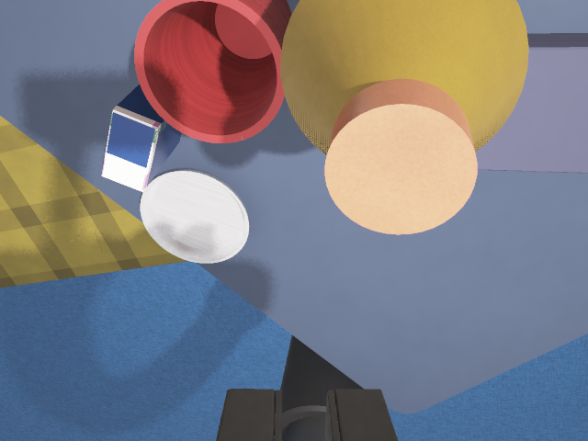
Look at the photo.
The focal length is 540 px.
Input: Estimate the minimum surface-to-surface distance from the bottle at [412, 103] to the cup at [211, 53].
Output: about 11 millimetres
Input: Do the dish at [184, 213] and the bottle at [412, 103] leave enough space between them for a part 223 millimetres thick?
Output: no
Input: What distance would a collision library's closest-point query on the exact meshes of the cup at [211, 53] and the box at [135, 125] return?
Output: about 20 millimetres
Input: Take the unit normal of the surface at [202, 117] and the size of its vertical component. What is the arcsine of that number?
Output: about 6 deg
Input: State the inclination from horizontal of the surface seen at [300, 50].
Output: about 60 deg
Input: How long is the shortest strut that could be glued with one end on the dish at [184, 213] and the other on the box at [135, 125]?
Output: about 14 millimetres
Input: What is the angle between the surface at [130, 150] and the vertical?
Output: about 90 deg
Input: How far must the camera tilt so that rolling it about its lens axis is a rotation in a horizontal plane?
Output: about 36 deg
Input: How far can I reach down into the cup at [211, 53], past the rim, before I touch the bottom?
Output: about 74 millimetres
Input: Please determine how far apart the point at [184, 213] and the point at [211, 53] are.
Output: about 121 millimetres
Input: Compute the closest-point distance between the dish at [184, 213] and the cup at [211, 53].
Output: about 70 millimetres
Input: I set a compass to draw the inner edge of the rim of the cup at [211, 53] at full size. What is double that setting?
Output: about 56 millimetres
